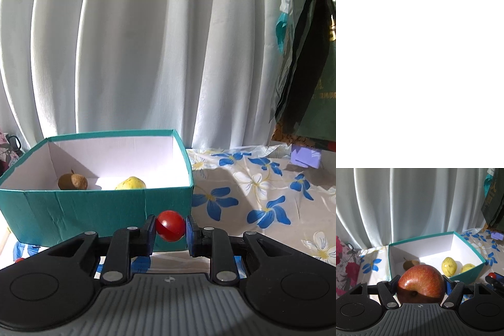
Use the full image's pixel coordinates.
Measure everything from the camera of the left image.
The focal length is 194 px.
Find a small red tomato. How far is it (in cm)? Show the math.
Location: (170, 226)
Edges: (170, 210), (170, 242)
Size in the image = 242 - 210 = 32 px
Physical size ~ 2.3 cm
Depth = focal length * physical size / size in the image = 194 * 2.3 / 32 = 13.9 cm
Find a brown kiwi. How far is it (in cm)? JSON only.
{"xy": [73, 181], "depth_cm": 34.3}
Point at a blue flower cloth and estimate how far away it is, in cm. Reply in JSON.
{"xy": [265, 196], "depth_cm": 36.6}
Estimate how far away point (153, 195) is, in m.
0.203
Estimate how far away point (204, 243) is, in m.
0.090
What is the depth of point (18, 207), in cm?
19.8
